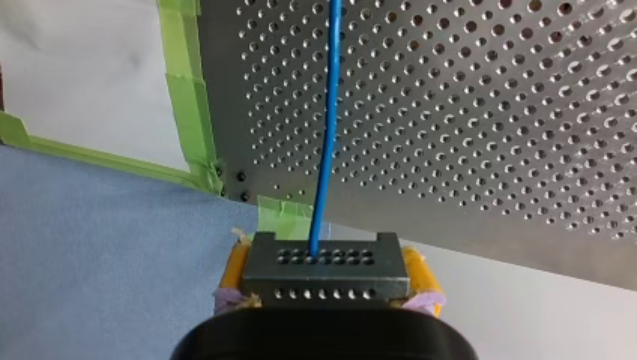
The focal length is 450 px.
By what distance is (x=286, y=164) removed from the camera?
48.3 centimetres

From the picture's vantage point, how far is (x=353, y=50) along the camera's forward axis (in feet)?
1.264

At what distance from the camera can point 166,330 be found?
2.406ft

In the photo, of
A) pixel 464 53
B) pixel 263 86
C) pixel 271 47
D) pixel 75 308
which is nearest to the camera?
pixel 464 53

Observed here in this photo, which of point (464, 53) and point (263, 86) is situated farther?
point (263, 86)

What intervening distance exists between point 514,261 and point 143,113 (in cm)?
43.1

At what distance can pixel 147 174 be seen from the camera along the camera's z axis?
0.577m

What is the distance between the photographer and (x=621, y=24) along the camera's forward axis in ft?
1.021

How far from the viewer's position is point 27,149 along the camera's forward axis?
626mm

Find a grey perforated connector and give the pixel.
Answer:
(323, 260)

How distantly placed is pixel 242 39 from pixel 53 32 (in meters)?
0.227

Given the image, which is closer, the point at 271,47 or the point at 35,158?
the point at 271,47

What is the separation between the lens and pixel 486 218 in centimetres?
44.9

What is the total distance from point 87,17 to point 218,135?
0.169 m

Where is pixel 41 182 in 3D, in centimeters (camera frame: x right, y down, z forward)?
(-40.4, -1.5, 65.8)

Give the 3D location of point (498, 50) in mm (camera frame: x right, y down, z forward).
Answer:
(135, -109, 346)

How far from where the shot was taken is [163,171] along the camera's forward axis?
0.563 metres

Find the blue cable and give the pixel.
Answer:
(329, 128)

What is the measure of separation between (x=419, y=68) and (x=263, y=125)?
0.169m
